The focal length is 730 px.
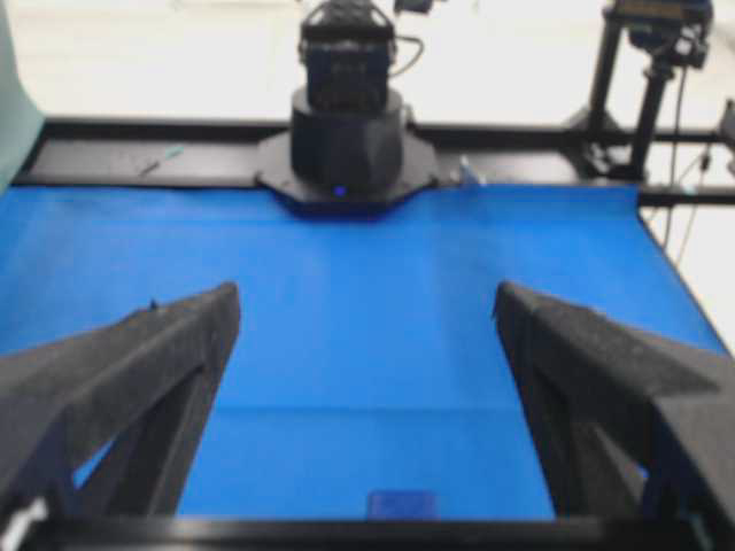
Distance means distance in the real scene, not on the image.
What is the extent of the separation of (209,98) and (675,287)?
86.90 inches

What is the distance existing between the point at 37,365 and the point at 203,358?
0.137 ft

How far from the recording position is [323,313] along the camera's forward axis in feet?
2.04

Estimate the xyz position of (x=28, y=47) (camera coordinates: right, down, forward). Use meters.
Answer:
(-1.375, -0.941, 3.062)

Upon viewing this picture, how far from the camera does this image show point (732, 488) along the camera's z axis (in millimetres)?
87

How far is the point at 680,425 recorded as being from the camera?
0.289 feet

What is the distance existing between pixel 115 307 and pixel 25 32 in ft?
10.18

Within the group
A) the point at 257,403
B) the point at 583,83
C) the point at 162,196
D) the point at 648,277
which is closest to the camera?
the point at 257,403

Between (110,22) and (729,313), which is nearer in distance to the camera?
(729,313)

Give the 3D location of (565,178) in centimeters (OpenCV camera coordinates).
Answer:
(24.1, -10.6, 83.4)

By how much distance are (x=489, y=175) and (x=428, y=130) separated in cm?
11.4

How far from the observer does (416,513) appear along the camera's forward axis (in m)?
0.40

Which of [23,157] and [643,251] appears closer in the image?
[643,251]

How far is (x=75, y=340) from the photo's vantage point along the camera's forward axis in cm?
11.9

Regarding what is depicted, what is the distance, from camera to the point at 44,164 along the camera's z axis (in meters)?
0.83

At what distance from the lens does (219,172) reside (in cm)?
82.4

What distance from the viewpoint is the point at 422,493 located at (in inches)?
15.93

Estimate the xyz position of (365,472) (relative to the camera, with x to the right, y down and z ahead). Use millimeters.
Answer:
(7, 135, 489)

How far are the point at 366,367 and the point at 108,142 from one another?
0.49m

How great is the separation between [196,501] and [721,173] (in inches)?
28.14

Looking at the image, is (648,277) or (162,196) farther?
(162,196)

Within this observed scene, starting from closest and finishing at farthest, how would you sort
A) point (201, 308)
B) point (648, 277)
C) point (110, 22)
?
point (201, 308)
point (648, 277)
point (110, 22)

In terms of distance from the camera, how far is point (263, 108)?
2555 mm
